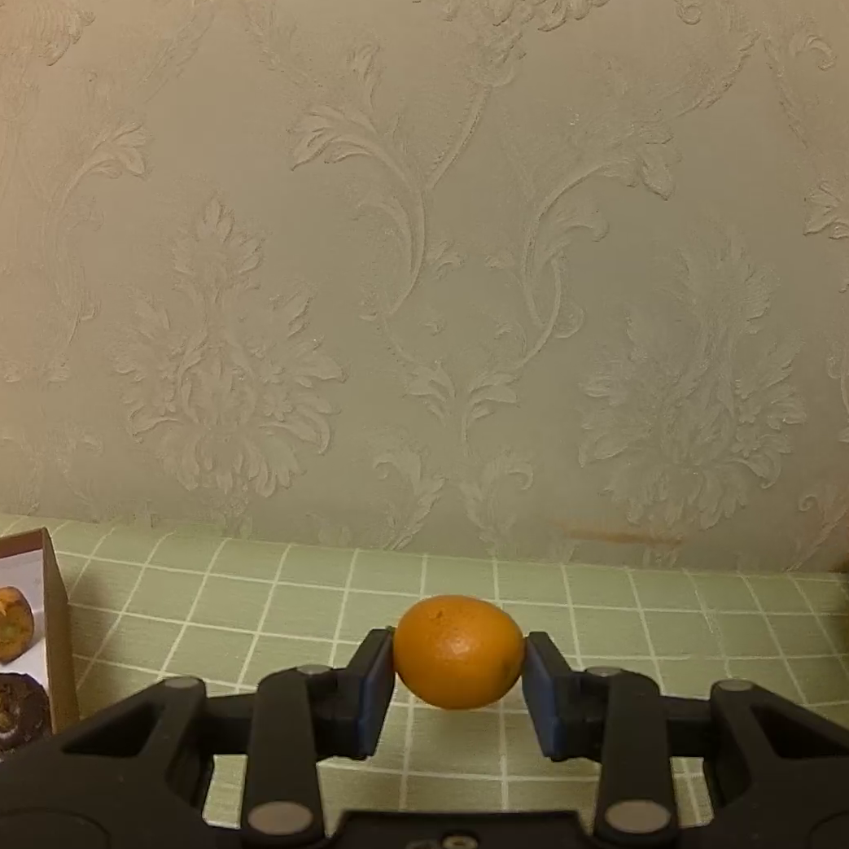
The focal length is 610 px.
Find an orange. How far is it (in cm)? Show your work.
Position in the image: (460, 652)
Edge pixels: (458, 595), (458, 709)
Size in the image = 709 − 595 = 114 px
Real size ≈ 2.8 cm
Distance = focal length × real size ÷ size in the image = 610 × 2.8 ÷ 114 = 15.0 cm
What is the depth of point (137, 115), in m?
0.233
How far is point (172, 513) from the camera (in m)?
0.348
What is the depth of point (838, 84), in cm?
22.0
